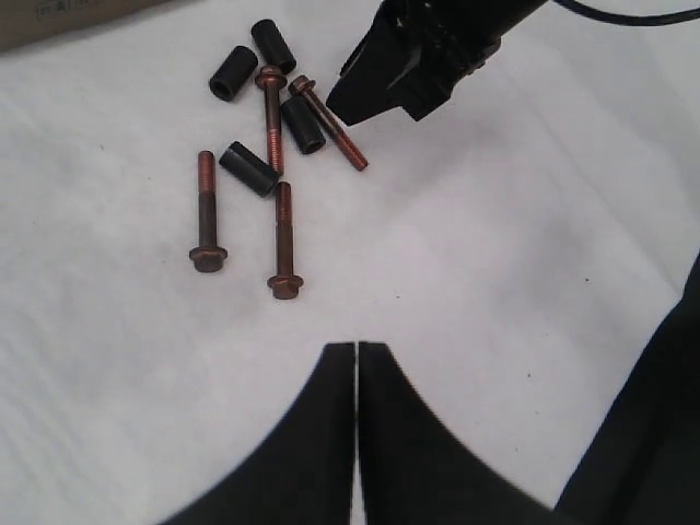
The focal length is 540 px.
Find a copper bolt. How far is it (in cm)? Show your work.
Pixel: (270, 81)
Edge pixels: (268, 66), (283, 155)
Size in pixels = √((283 − 268)² + (155 − 66)²) = 90 px
Actual size ≈ 5.7 cm
Distance = focal length × actual size ÷ size in pixels = 540 × 5.7 ÷ 90 = 34.2 cm
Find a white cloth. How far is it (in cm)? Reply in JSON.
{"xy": [511, 243], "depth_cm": 38.4}
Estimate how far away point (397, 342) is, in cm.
32.2
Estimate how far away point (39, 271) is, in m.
0.259
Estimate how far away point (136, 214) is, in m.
0.286
